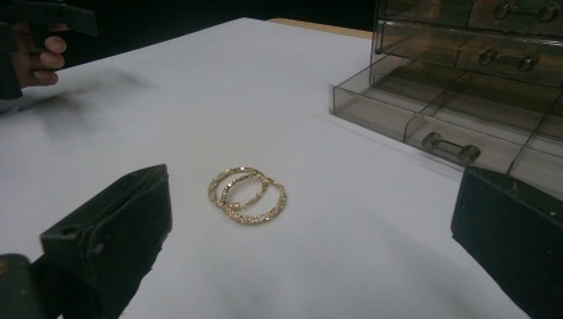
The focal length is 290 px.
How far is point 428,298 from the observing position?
0.137 metres

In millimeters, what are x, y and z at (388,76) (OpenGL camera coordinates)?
(118, 91, -318)

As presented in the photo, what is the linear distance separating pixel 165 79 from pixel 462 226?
1.330 ft

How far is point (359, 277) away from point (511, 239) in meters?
0.091

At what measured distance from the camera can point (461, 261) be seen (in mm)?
150

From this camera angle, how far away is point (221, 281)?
15.5cm

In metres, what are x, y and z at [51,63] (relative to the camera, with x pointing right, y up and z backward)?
(-0.266, 0.111, -0.331)

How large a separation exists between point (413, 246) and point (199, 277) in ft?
0.391

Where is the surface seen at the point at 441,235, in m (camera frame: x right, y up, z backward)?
(0.091, -0.044, -0.163)

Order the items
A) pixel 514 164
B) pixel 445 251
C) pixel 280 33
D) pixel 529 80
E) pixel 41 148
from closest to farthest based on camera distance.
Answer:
pixel 445 251
pixel 514 164
pixel 529 80
pixel 41 148
pixel 280 33

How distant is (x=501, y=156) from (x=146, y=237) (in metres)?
0.204

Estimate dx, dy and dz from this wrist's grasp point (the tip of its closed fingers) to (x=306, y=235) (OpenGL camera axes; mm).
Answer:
(6, -39, -61)

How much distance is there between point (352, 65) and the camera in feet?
1.232

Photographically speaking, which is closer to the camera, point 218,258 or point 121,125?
point 218,258

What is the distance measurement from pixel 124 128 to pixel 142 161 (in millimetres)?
75

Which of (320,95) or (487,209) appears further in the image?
(320,95)

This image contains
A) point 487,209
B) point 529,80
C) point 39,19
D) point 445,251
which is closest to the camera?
point 487,209

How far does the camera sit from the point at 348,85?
278 mm

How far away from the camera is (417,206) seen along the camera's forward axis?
0.597 feet

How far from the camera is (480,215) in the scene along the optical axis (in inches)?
3.03

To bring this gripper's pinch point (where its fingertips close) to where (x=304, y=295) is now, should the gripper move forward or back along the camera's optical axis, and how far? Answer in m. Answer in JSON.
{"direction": "forward", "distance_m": 0.031}

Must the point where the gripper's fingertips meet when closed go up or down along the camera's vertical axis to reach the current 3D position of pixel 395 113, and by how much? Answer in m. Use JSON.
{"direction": "up", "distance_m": 0.042}

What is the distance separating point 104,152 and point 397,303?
266 mm

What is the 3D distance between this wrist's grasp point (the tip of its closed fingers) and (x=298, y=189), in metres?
0.094

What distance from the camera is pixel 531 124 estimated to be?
224mm

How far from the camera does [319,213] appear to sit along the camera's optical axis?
0.609 ft

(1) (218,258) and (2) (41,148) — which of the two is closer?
(1) (218,258)
